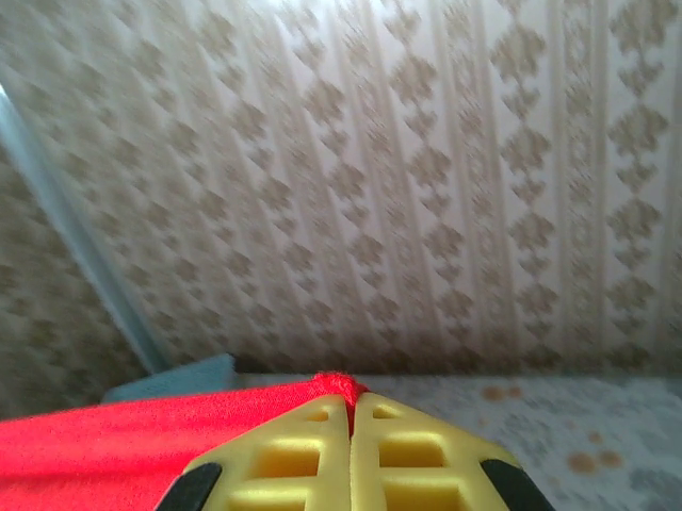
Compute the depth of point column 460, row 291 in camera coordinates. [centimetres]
75.7 cm
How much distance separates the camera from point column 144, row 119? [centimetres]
75.2 cm
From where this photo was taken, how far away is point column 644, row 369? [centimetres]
73.7 cm
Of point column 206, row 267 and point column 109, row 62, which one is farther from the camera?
point column 206, row 267
